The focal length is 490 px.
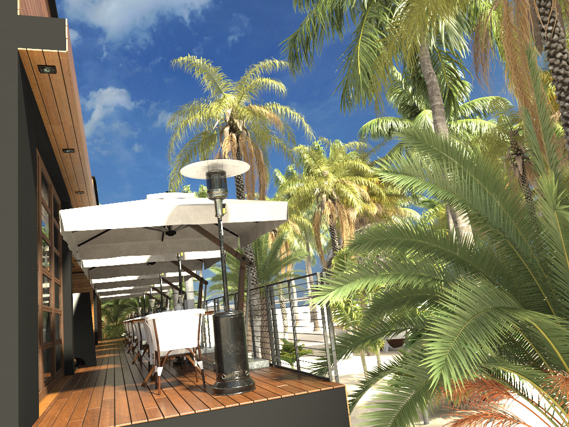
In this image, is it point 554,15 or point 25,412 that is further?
point 554,15

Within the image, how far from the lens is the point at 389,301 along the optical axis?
6388 mm

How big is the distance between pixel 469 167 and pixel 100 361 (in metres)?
8.32

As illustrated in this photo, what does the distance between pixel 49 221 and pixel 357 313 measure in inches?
360

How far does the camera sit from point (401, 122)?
29.1 m

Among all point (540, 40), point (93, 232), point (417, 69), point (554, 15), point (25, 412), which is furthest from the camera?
point (417, 69)

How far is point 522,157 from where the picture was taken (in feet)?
66.5

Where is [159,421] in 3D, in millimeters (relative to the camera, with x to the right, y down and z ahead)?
(-941, 1641, 3718)

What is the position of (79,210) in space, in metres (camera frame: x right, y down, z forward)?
(-2.04, 0.06, 4.90)

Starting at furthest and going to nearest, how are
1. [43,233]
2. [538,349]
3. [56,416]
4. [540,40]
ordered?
[540,40]
[43,233]
[538,349]
[56,416]

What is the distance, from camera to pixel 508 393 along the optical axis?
16.3 ft

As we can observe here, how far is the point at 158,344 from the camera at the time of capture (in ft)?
16.4

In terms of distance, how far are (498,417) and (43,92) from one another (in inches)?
207

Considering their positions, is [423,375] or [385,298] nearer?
[423,375]

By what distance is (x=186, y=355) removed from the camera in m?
5.88

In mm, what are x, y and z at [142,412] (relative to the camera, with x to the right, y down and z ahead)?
(-1158, 1697, 4017)

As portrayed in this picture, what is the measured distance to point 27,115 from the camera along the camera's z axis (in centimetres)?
435

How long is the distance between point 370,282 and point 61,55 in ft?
11.0

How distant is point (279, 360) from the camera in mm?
6054

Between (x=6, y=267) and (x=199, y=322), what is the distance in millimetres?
2051

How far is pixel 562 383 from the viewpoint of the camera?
408cm

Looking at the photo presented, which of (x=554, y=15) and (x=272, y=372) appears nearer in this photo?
(x=272, y=372)

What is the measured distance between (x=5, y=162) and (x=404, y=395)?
353cm
